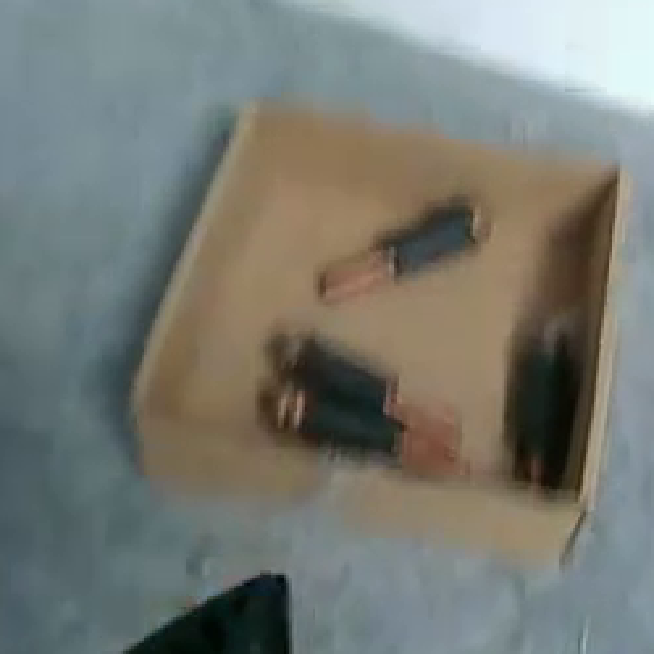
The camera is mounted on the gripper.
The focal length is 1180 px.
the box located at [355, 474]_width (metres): 0.157
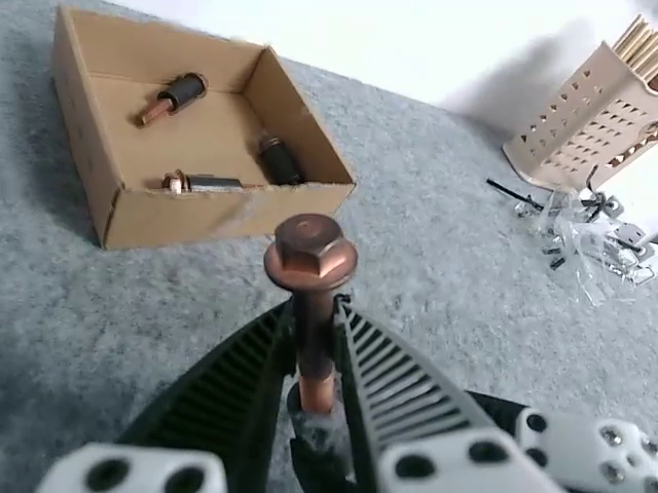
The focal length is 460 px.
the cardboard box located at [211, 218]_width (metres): 0.154
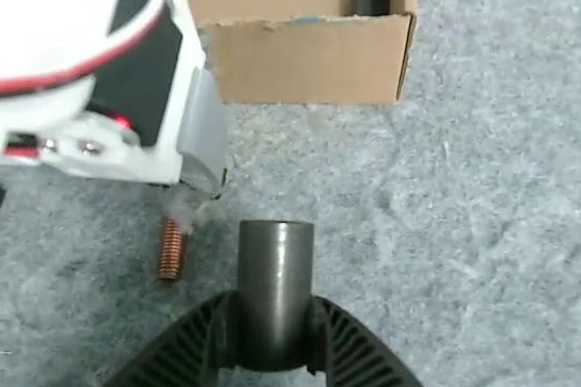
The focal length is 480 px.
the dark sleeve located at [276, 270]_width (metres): 0.018
